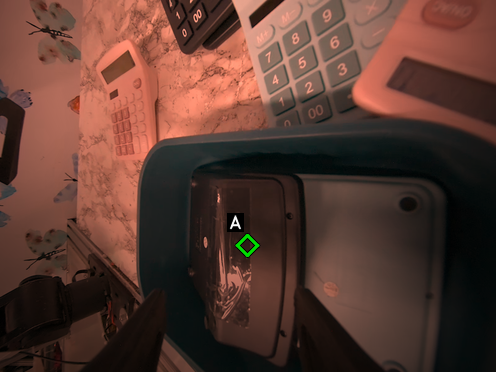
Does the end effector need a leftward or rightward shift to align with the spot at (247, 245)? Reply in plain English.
I'm going with right.
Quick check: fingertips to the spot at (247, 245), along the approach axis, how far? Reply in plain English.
About 1.8 inches along the axis.
